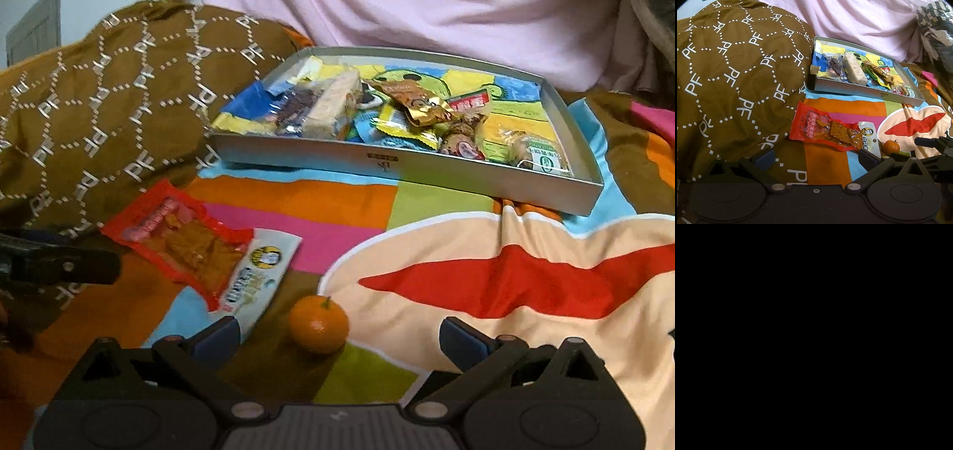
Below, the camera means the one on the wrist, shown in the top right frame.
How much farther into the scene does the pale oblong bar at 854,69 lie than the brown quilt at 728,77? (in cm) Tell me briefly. Just about 11.5 centimetres.
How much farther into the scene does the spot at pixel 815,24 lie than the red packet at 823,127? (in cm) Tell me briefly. Just about 16.3 centimetres.
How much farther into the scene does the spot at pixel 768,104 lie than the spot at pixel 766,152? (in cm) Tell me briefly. Just about 6.4 centimetres.
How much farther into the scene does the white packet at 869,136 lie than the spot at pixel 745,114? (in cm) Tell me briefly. Just about 7.1 centimetres.
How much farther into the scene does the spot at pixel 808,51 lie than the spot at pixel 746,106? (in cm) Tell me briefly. Just about 11.6 centimetres.
